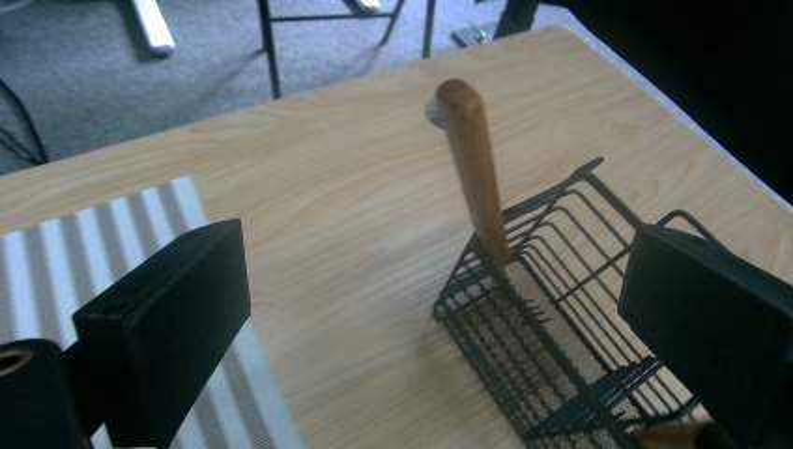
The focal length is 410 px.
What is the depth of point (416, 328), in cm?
29.0
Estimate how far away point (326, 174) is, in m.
0.353
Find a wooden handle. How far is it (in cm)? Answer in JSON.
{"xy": [461, 105], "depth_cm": 12.1}
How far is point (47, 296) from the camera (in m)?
0.267
